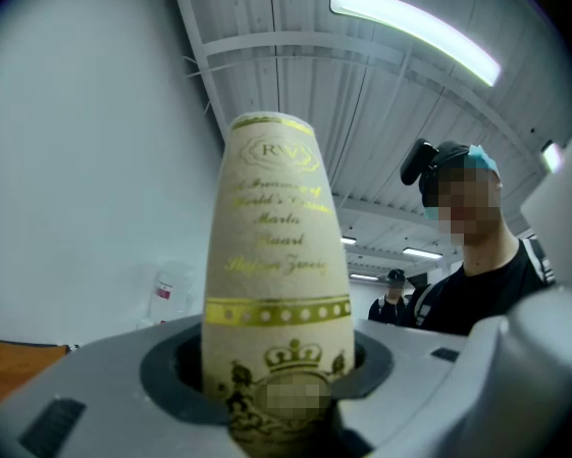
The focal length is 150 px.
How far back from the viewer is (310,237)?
2.47 inches

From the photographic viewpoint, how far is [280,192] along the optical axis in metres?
0.065

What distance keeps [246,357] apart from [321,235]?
5.7 centimetres

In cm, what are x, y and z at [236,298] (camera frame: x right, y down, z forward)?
(-1.8, 2.6, 5.2)

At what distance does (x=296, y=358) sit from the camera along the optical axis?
0.046 m

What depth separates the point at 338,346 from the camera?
0.051 meters

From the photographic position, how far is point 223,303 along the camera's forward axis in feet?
0.171

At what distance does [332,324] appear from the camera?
0.054 metres

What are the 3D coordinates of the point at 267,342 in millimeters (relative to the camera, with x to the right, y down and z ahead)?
(-6, 40, 46)

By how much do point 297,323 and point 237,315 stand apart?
22 millimetres

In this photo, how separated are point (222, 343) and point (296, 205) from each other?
0.207 feet

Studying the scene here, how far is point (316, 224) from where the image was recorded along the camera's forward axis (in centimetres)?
6.6

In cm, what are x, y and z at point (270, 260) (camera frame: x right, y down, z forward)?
(-0.6, 1.2, 5.6)

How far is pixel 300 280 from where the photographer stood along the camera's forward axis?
2.19 inches

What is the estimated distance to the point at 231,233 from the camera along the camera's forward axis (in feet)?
0.197

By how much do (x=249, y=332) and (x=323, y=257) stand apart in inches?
1.60

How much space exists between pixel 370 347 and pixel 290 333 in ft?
0.131
